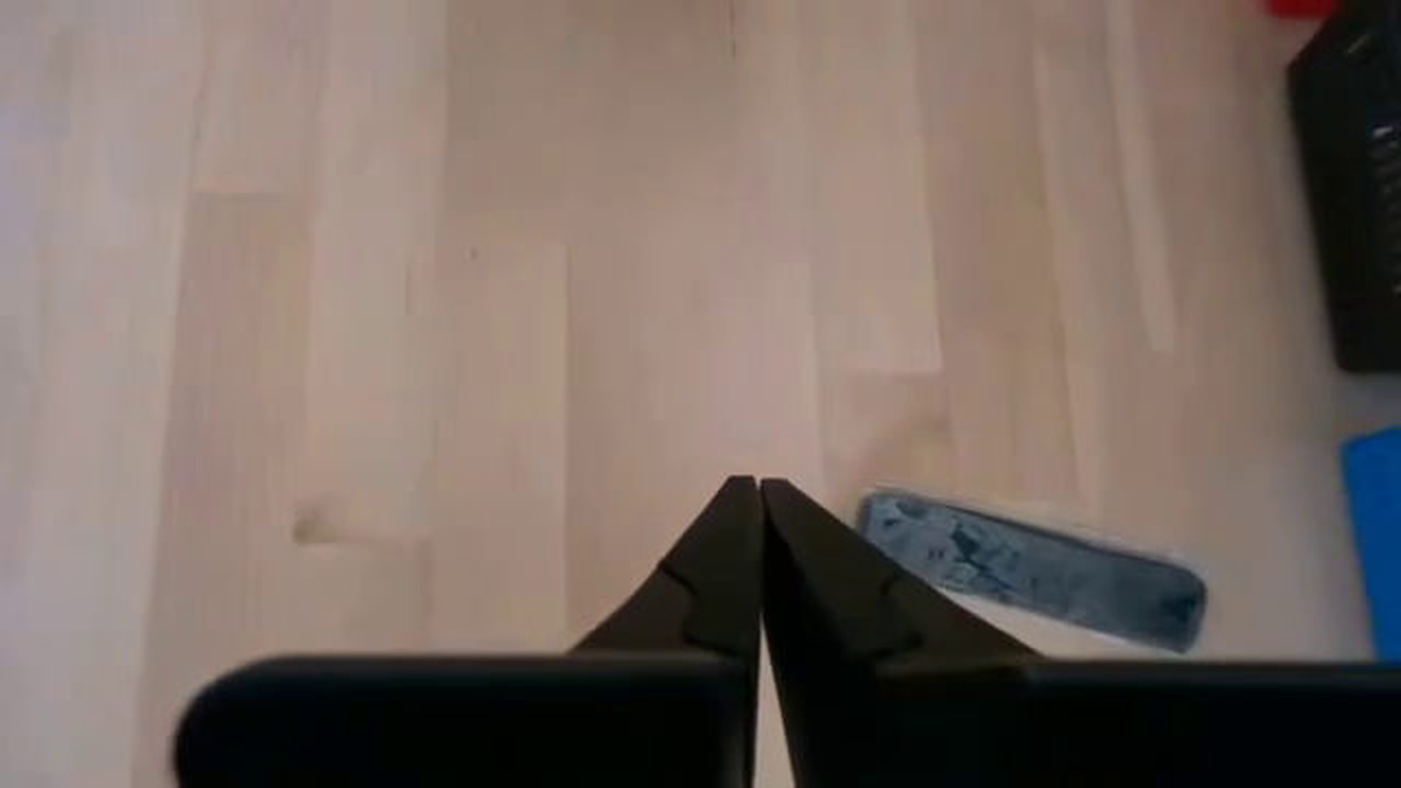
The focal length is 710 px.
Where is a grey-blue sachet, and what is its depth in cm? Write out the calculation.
Position in the image: (1029, 572)
Edge pixels: (858, 521), (1202, 615)
Apparent span = √((1202 - 858)² + (615 - 521)²) = 357 px
Real span ≈ 12.8 cm
Depth = focal length · real span / apparent span = 710 · 12.8 / 357 = 25.5 cm
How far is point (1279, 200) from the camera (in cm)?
28.3
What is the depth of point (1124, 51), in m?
0.291
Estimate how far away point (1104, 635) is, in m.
0.251
